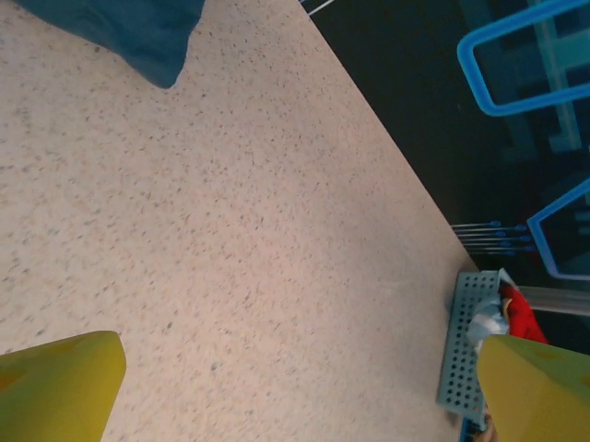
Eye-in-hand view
**Quick one: in the hand's frame, is the blue cloth at (146,31) up or down from the tool line, and how far, in meters? Tell me briefly.**
You need 0.078m up.

**Along the gripper's pointing direction, would the blue cloth at (146,31) lie beyond a 0.38m advance? (Y/N)**
N

**Is the blue cloth at (146,31) on the gripper's right or left side? Tell me briefly.**
Left for the blue cloth at (146,31).

